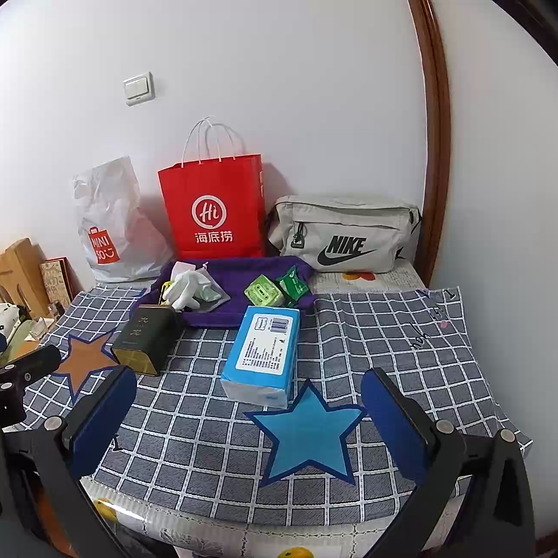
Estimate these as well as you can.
**Question:** Please tell me the depth of the green wipes packet at pixel (290, 283) as seen from the camera.
**Answer:** ~55.8 cm

**Question:** How much is the width of the tissue pack at pixel (261, 361)?
**Answer:** ~9.3 cm

